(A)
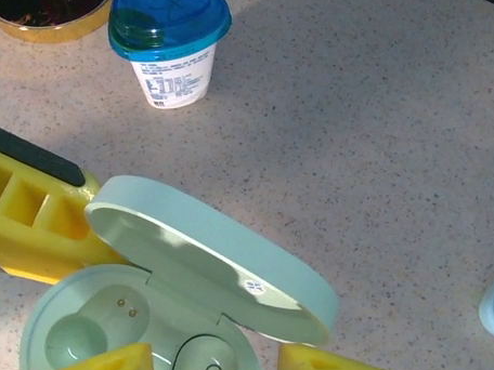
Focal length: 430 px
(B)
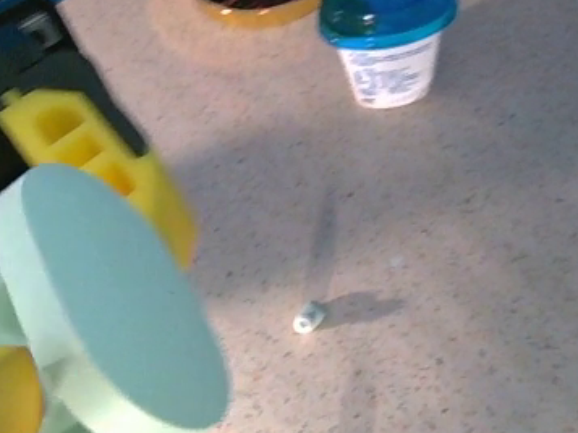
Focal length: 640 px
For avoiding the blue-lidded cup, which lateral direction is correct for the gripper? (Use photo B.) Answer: Left
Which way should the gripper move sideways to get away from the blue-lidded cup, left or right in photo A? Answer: Right
